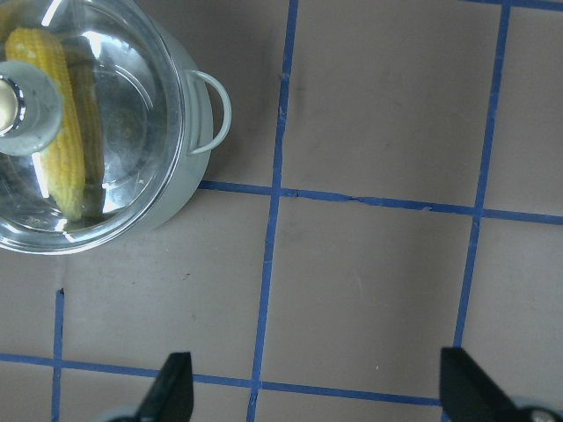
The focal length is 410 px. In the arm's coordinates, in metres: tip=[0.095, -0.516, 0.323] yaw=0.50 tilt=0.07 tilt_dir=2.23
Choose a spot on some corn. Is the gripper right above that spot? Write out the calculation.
Corn: at (36, 47)
Spot straight below the gripper: (297, 249)
Offset right in the image ≈ -0.238 m
Offset up in the image ≈ 0.204 m
Image right, in the arm's axes = (cos(yaw), sin(yaw)) = (cos(0.50), sin(0.50)) = (0.878, 0.479)
Image up, in the arm's axes = (-sin(yaw), cos(yaw)) = (-0.479, 0.878)
Move = offset right · image right + offset up · image up = -0.238 · (0.878, 0.479) + 0.204 · (-0.479, 0.878) = (-0.307, 0.065) m
Goal = tip + move = (0.095, -0.516) + (-0.307, 0.065) = (-0.212, -0.451) m
Length of the move = √((-0.307)² + 0.065²) = 0.314 m
Lined up (within 0.02 m)? 0.314 ≥ 0.02, so no
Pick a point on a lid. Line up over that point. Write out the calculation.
Lid: at (92, 101)
Spot straight below the gripper: (297, 249)
Offset right in the image ≈ -0.208 m
Offset up in the image ≈ 0.164 m
Image right, in the arm's axes = (cos(yaw), sin(yaw)) = (cos(0.50), sin(0.50)) = (0.878, 0.479)
Image up, in the arm's axes = (-sin(yaw), cos(yaw)) = (-0.479, 0.878)
Move = offset right · image right + offset up · image up = -0.208 · (0.878, 0.479) + 0.164 · (-0.479, 0.878) = (-0.261, 0.044) m
Goal = tip + move = (0.095, -0.516) + (-0.261, 0.044) = (-0.166, -0.472) m
Length of the move = √((-0.261)² + 0.044²) = 0.265 m
Lined up before the move (within 0.02 m)? 0.265 ≥ 0.02, so no
